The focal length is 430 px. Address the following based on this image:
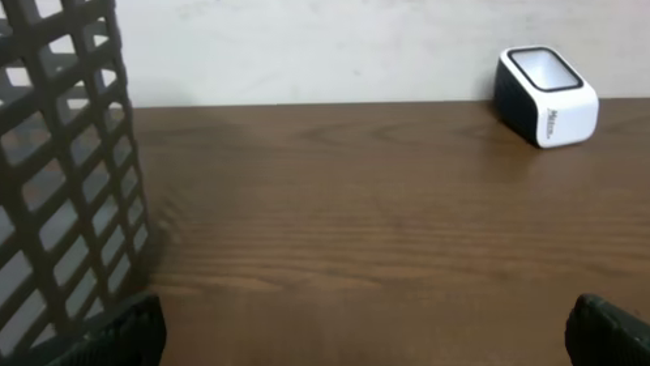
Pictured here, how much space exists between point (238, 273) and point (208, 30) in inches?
14.43

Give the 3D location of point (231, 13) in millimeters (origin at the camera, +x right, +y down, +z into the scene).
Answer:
(-122, -223, 561)

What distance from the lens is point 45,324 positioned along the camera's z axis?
0.735 ft

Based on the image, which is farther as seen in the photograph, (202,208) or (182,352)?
(202,208)

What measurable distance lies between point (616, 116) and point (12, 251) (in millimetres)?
646

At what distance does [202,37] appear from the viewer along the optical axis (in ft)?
1.903

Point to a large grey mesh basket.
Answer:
[33,154]

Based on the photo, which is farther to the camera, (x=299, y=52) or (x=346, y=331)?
(x=299, y=52)

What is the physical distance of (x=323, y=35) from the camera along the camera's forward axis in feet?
1.879

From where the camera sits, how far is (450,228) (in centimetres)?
37.8

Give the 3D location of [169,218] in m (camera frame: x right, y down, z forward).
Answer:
(-0.145, 0.033, 0.413)

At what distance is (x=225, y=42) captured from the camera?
583 mm

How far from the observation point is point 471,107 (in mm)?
587

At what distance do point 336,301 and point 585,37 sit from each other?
0.526 m

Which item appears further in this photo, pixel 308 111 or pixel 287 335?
pixel 308 111

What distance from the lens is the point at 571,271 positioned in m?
0.325

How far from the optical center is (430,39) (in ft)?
1.875

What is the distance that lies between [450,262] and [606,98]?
18.48 inches
